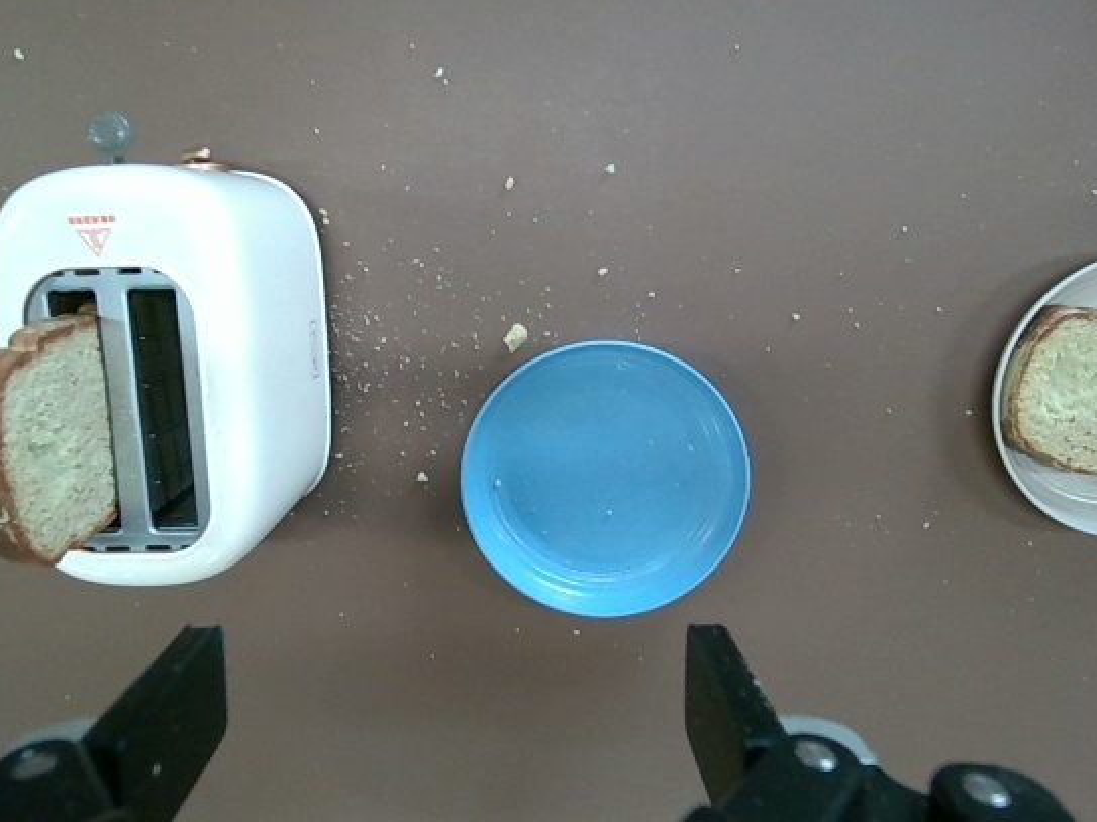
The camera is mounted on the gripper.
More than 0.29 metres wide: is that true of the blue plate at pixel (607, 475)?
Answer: no
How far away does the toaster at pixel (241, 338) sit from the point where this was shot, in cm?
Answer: about 39.7 centimetres
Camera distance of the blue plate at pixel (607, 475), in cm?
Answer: about 55.5 centimetres
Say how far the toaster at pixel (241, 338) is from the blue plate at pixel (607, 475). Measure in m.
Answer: about 0.276 metres
